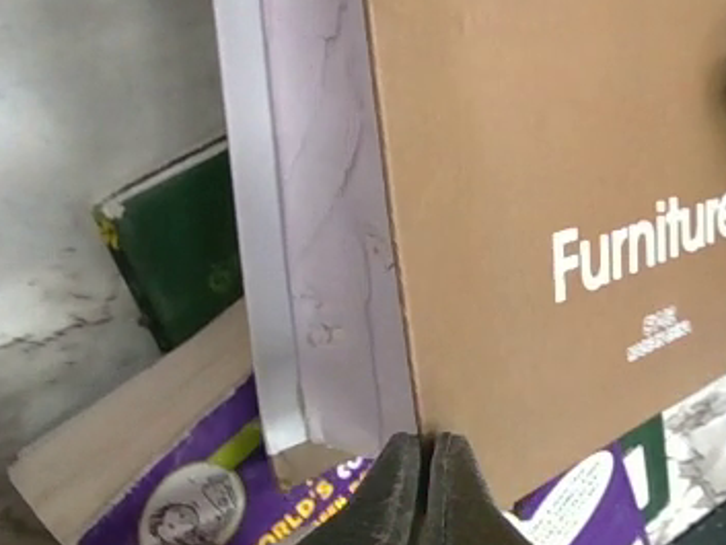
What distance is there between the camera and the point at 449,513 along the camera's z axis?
0.10 metres

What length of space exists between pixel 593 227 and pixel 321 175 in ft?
0.18

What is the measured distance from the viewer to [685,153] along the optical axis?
18.8cm

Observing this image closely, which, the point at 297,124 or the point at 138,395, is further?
the point at 138,395

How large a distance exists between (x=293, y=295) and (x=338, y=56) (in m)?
0.04

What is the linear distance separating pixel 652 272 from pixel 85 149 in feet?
0.39

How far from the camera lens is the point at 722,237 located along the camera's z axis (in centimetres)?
20.3

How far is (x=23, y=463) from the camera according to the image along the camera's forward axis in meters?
0.18

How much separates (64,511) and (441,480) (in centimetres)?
8.2

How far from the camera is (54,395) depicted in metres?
0.20

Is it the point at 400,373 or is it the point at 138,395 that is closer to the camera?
the point at 400,373

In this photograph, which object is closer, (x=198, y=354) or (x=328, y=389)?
(x=328, y=389)

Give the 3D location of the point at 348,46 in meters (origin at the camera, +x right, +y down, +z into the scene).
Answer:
(-0.002, -0.033, 0.136)

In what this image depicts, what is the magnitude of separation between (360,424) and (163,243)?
0.06m

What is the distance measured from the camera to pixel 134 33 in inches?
7.40

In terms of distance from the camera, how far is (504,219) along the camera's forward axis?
6.02 inches

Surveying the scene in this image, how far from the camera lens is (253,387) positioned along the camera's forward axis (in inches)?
7.06

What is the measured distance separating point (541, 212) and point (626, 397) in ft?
0.17

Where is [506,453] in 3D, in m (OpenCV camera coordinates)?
(0.027, 0.033, 0.161)

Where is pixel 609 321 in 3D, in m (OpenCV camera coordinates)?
(0.050, 0.010, 0.177)

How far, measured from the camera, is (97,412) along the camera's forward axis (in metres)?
0.19
